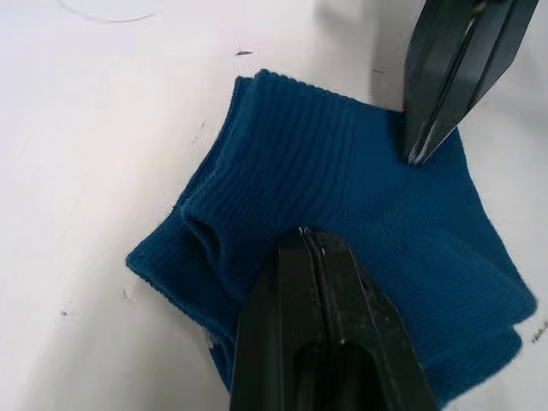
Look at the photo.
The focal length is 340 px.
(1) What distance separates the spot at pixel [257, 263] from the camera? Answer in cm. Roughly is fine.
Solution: 9
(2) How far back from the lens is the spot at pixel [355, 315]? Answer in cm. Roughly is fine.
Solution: 6
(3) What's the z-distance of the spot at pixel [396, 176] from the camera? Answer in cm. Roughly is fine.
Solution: 11
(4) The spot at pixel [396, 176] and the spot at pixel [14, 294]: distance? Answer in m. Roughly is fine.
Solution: 0.12
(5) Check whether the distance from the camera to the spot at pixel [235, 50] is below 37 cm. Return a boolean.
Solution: true
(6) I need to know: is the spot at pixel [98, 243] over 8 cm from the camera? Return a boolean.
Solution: true
